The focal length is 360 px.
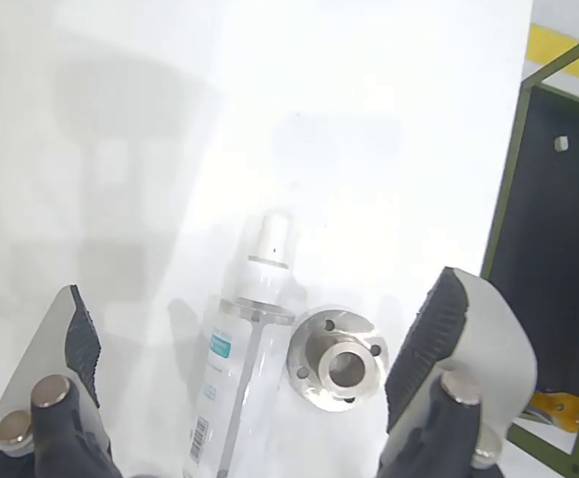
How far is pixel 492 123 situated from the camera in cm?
22.3

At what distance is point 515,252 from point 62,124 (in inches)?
31.95

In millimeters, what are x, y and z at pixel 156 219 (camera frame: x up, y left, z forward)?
(12, 76, 197)

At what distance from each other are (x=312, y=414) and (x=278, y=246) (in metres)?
0.10

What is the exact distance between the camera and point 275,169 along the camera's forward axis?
0.21 metres

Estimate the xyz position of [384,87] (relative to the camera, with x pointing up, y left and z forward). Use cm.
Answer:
(8.9, -5.5, 21.7)

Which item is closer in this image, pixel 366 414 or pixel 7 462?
pixel 7 462

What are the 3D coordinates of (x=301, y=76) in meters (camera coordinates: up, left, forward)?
(0.094, -0.006, 0.212)

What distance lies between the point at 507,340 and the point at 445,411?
0.02m

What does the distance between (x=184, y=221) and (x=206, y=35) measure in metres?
0.11

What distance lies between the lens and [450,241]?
0.21m

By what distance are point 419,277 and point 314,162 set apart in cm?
9.1

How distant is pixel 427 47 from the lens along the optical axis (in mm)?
222

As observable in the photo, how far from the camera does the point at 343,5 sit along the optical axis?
21.8cm

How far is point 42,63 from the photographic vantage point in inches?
7.67

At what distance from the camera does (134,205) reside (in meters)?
0.20

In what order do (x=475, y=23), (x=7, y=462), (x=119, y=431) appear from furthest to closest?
(x=475, y=23), (x=119, y=431), (x=7, y=462)

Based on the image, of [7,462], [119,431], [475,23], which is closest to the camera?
[7,462]

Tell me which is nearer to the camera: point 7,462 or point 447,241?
point 7,462

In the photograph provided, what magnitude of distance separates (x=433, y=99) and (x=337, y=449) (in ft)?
0.70

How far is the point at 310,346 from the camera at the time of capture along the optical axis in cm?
19.1

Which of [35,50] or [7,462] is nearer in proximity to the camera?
[7,462]

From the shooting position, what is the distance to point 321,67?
0.21 metres
